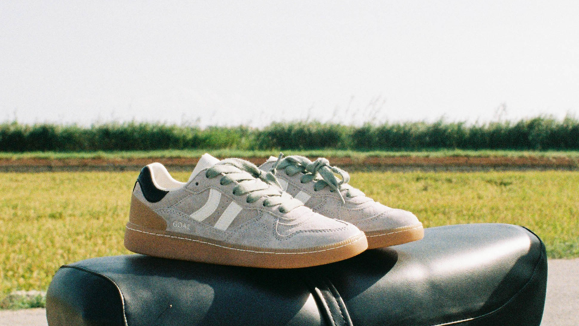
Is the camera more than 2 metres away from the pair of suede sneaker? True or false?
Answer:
false
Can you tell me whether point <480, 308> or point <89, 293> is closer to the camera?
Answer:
point <89, 293>
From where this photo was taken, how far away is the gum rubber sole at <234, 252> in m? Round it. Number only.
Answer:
1.2
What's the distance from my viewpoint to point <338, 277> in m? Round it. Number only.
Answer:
1.3
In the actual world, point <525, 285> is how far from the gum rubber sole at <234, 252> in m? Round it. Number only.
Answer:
0.4
